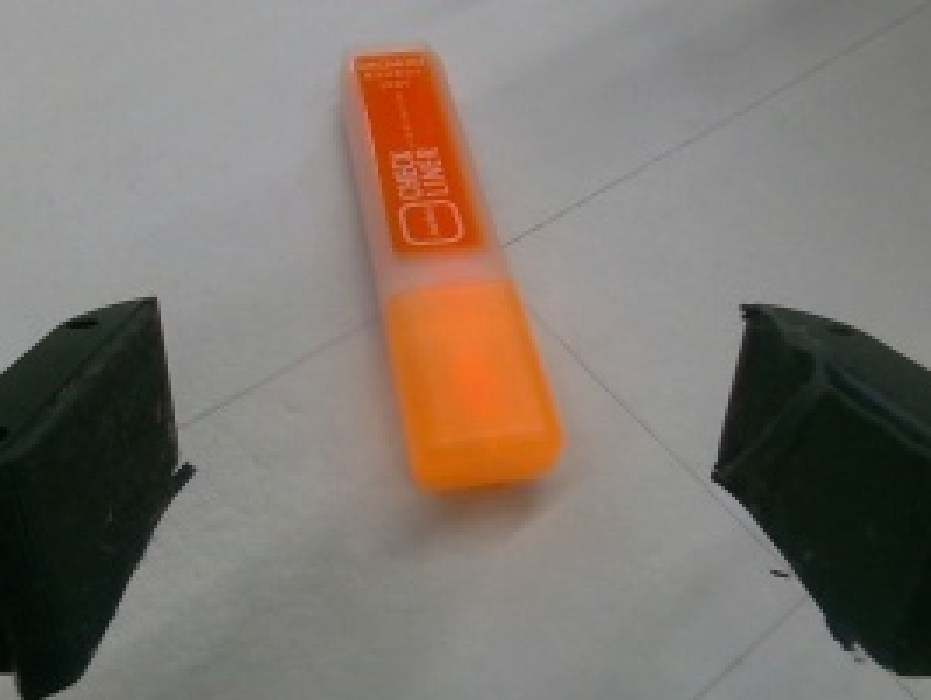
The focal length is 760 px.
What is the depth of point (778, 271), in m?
0.169
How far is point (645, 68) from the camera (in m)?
0.202
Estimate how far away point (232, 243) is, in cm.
16.8
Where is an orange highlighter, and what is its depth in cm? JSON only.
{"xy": [484, 432], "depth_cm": 12.6}
